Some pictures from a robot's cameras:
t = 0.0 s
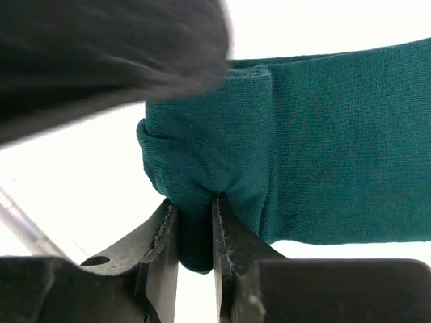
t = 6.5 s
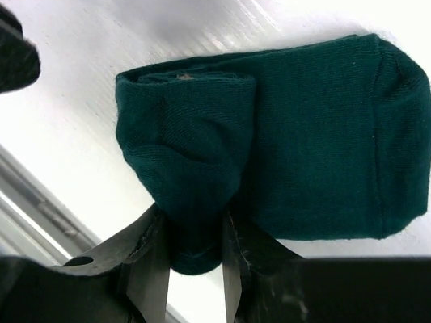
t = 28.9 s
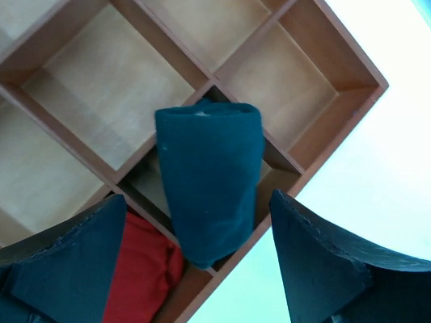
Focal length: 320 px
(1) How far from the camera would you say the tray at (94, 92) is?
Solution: That's 0.208 metres.
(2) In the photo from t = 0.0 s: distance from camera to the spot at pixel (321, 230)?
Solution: I'd say 0.146 metres.
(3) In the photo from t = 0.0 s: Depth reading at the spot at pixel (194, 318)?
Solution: It's about 0.186 metres away.
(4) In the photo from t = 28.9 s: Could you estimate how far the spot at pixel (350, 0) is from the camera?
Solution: 0.259 metres or so.
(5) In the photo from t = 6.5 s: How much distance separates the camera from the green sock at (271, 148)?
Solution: Estimated at 0.125 metres.
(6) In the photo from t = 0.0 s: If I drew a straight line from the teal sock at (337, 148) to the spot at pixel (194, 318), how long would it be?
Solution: Around 0.126 metres.
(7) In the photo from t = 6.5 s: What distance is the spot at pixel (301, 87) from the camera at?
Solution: I'd estimate 0.116 metres.
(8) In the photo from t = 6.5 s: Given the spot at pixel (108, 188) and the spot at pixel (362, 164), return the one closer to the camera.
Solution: The spot at pixel (362, 164) is nearer.
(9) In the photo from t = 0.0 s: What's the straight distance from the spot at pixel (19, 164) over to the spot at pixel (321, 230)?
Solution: It's about 0.178 metres.
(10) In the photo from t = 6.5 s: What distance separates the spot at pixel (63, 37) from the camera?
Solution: That's 0.152 metres.
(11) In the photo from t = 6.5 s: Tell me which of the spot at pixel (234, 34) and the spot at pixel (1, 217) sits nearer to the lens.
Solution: Pretty sure it's the spot at pixel (234, 34).
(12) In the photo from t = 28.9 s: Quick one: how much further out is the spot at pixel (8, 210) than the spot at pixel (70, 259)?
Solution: Depth difference is 0.113 metres.
